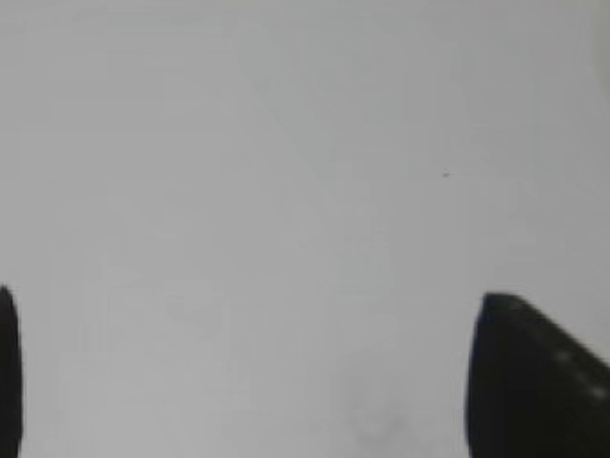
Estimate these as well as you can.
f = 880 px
From where this photo was taken, how far away is the spot at <328, 310>?
A. 17.0 cm
B. 36.2 cm
C. 8.0 cm
Answer:
B
Depth check: which is nearer the camera, the spot at <403, 213> or the spot at <97, 4>?
A. the spot at <403, 213>
B. the spot at <97, 4>
Answer:
A
Camera-to-spot at <279, 181> range?
A. 140.2 cm
B. 60.2 cm
C. 39.4 cm
D. 91.8 cm
Answer:
C
i need the depth for the spot at <276, 321>
A. 22.7 cm
B. 56.5 cm
C. 35.8 cm
Answer:
C
I'd like to know the distance between the spot at <251, 333> and the spot at <403, 213>.
A. 17.7 cm
B. 4.2 cm
C. 36.2 cm
D. 8.6 cm
Answer:
D
how about the spot at <251, 333>, is it farther than 70 cm from the camera
A. Yes
B. No
Answer:
B
